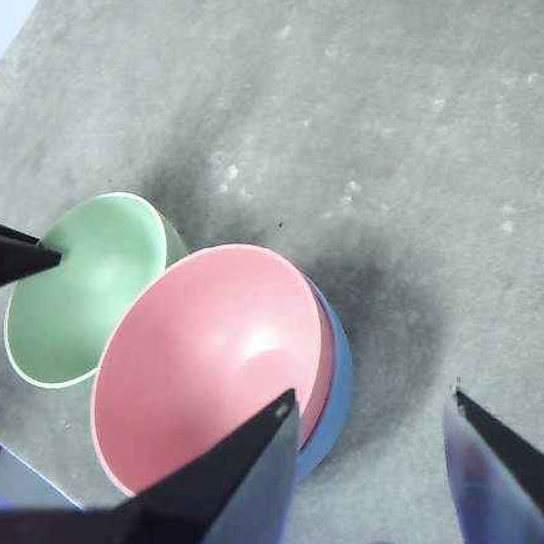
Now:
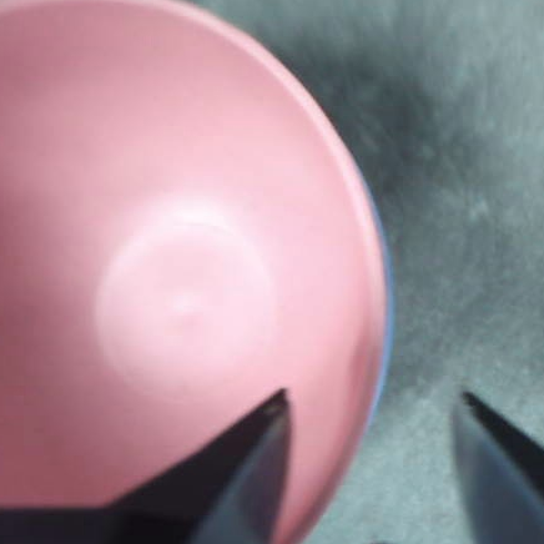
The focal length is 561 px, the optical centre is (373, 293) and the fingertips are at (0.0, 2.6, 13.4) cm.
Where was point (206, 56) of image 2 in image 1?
[262, 267]
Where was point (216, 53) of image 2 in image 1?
[265, 262]
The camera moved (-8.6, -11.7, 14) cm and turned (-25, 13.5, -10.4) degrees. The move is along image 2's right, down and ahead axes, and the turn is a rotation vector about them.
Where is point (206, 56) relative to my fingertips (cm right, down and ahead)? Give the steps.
Same point in image 1: (262, 267)
Lens distortion: small
Corrected for the turn = (262, 267) rotated by (25, -13.5, 10.4) degrees = (120, -56)
Parallax in y = -56 − 56 = -112 px
Pixels from centre = -56 − 293 = -349 px
Depth = (focal length × move down − pixels from centre × move ahead) / parallax = (561 × (-11.7) − (-349) × 14) / (-112) = (-6563.7 − (-4886)) / (-112) = -1677.7 / (-112) = 15.0 cm
Right of the camera = (x − centre x) × depth / focal length = (206 − 373) × 15.0 / 561 = -4.5 cm
Down from the camera = (y − centre y) × depth / focal length = (56 − 293) × 15.0 / 561 = -6.3 cm
From the fingertips = (right, down, depth) − fingertips = (-4.5, -6.3, 15.0) − (0.0, 2.6, 13.4) = (-4.5, -8.9, 1.6) cm
Would closing now pinch that exact spot? no
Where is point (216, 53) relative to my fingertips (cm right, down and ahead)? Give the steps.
Same point in image 1: (265, 262)
Lens distortion: small
Corrected for the turn = (265, 262) rotated by (25, -13.5, 10.4) degrees = (124, -61)
Parallax in y = -61 − 53 = -114 px
Pixels from centre = -61 − 293 = -354 px
Depth = (focal length × move down − pixels from centre × move ahead) / parallax = (561 × (-11.7) − (-354) × 14) / (-114) = (-6563.7 − (-4956)) / (-114) = -1607.7 / (-114) = 14.1 cm
Right of the camera = (x − centre x) × depth / focal length = (216 − 373) × 14.1 / 561 = -3.9 cm
Down from the camera = (y − centre y) × depth / focal length = (53 − 293) × 14.1 / 561 = -6.0 cm
From the fingertips = (right, down, depth) − fingertips = (-3.9, -6.0, 14.1) − (0.0, 2.6, 13.4) = (-3.9, -8.6, 0.7) cm
Would closing now pinch that exact spot? no
